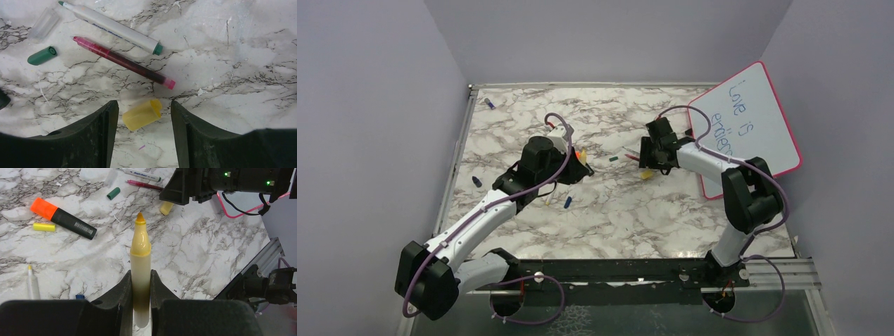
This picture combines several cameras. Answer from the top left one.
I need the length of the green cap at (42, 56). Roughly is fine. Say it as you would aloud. three centimetres
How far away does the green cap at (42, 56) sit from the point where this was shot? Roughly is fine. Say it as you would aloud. seventeen centimetres
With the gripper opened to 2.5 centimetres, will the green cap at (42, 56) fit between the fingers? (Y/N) Y
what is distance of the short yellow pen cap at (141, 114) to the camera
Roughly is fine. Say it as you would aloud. sixteen centimetres
